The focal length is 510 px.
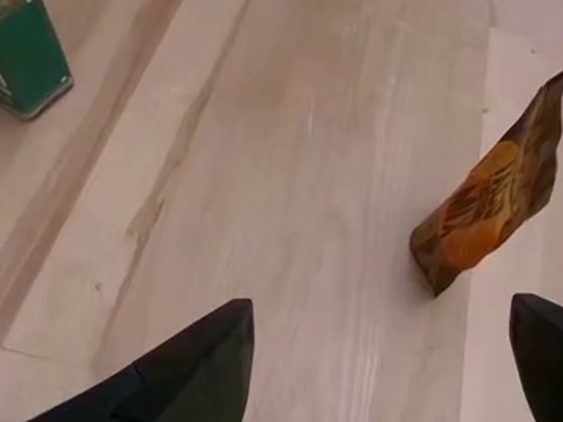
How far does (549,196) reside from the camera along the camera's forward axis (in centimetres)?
18.0

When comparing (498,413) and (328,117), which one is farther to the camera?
(328,117)

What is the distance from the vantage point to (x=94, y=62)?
35.4 cm

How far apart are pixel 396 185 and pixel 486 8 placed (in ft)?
0.664

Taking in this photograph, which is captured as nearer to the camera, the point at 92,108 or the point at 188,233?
the point at 188,233

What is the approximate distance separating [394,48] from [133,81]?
0.189 m

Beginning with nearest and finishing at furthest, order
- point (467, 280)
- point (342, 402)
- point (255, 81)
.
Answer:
1. point (342, 402)
2. point (467, 280)
3. point (255, 81)

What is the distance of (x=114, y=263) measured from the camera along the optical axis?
28.6 centimetres

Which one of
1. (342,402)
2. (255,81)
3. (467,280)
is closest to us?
(342,402)

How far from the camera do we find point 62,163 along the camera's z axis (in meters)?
0.314

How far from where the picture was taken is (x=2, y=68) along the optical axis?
0.945ft

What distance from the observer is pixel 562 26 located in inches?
16.29

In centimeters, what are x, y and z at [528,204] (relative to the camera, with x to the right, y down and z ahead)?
(9.8, -0.3, 19.4)

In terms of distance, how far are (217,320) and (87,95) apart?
286mm

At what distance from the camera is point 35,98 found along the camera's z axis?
31.8 cm

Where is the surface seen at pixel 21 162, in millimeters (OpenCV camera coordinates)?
(-150, -28, 313)

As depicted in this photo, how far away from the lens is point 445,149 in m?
0.341

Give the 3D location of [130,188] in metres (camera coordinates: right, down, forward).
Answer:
(-0.087, -0.013, 0.309)

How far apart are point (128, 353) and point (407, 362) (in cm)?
14.5

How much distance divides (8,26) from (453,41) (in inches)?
11.75

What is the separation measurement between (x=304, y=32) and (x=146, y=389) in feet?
1.162

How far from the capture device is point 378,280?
0.955ft

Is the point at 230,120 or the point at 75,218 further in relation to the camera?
the point at 230,120
